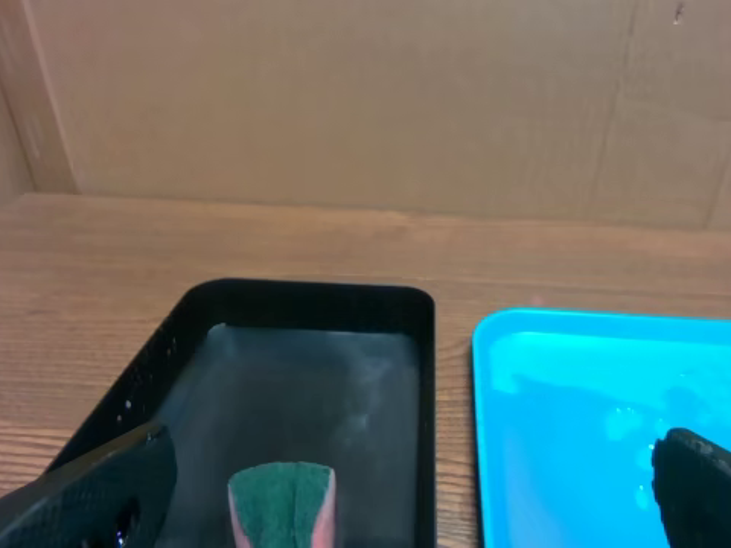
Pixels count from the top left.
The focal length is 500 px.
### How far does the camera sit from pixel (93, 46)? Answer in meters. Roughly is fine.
Around 0.60 m.

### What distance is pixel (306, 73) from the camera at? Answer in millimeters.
Around 568 mm.

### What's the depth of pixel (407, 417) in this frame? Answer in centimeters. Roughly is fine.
Around 32 cm.

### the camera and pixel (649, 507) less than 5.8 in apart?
No.

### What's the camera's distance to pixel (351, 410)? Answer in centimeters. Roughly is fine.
Around 33 cm.

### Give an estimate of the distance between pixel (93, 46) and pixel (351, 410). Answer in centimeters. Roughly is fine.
Around 53 cm.

